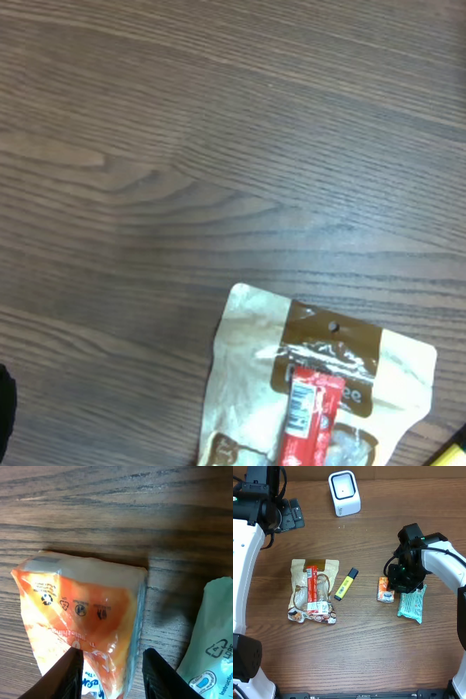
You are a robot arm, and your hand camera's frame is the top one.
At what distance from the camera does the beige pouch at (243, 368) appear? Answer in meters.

about 0.31 meters

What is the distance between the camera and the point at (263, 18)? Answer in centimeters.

about 33 centimeters

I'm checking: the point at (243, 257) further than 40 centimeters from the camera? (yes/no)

no

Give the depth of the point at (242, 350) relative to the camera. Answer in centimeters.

about 31 centimeters

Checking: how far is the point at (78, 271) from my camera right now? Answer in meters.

about 0.33 meters

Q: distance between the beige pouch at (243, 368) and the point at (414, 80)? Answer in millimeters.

about 242 millimeters

